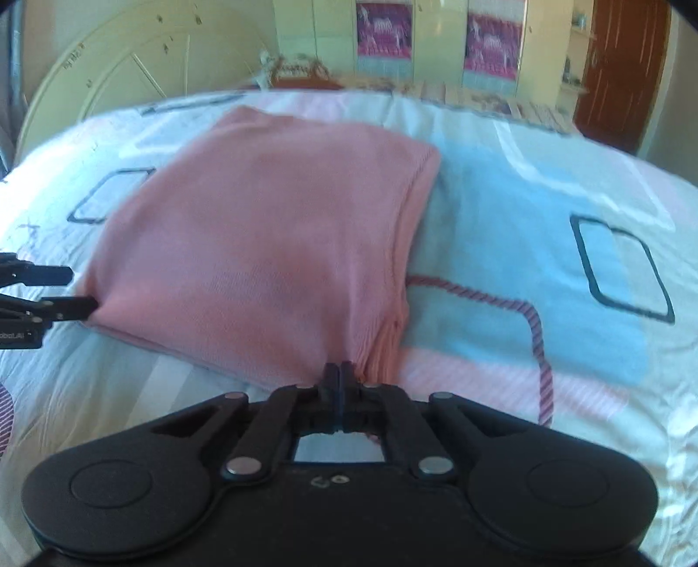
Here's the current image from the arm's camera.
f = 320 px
Measured in 3D, the distance from the spot at (399, 448) to the spot at (148, 119) is 67.2 cm.
Measured in 3D, the distance from the spot at (419, 291) to the spot at (391, 90) is 156.6 cm.
Measured in 3D, the distance from the spot at (291, 243) to the spot at (130, 416) is 13.8 cm.
